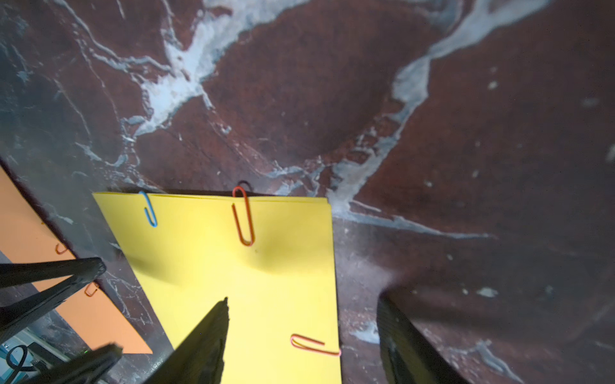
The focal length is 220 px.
estimated depth of point (251, 210):
10 cm
point (211, 202) → point (47, 131) length:
12 cm
point (526, 175) compared to point (211, 202), nearer:
Point (526, 175)
range to point (47, 131):
13 cm
Euclidean distance point (346, 178) to point (251, 210):
5 cm
distance camera to point (346, 178):
8 cm
point (55, 277) distance from viewpoint:
14 cm
